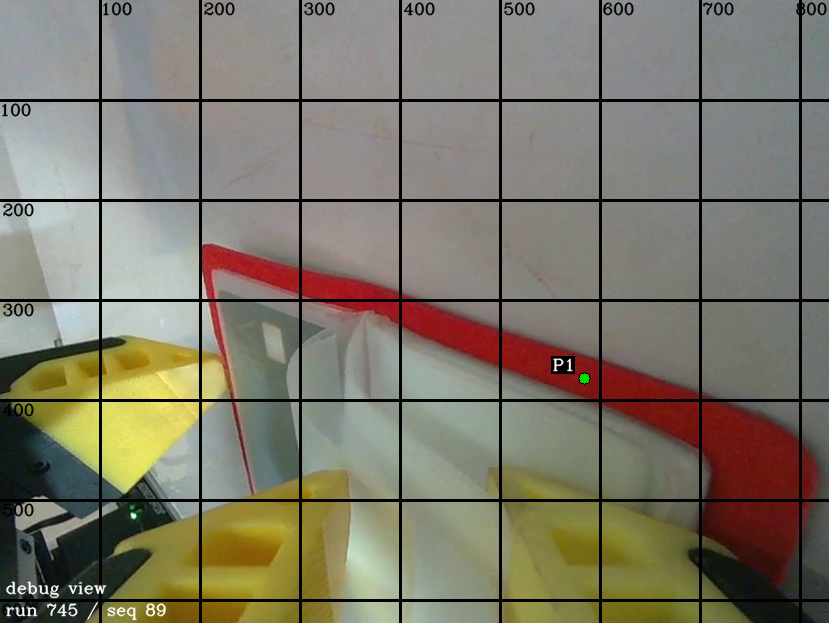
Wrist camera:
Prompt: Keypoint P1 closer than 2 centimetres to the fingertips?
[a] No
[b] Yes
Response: [a]

